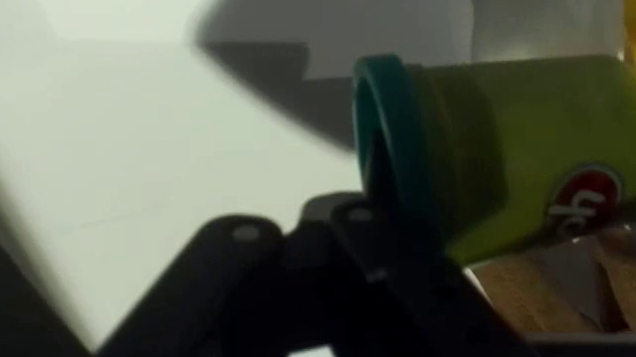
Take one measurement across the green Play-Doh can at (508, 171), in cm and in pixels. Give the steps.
Physical size ≈ 3.7 cm
Opposite edges: (508, 62), (509, 253)
Size in the image = sqrt((509 - 508)^2 + (253 - 62)^2) = 191 px
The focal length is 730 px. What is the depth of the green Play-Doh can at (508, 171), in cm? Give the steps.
Distance from the camera = focal length * physical size / size in the image = 730 * 3.7 / 191 = 14.1 cm
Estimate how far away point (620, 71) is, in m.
0.149
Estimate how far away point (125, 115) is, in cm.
24.2
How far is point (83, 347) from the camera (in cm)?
28.9
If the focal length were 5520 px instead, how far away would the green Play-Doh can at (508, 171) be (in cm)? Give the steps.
Distance from the camera = focal length * physical size / size in the image = 5520 * 3.7 / 191 = 106.9 cm
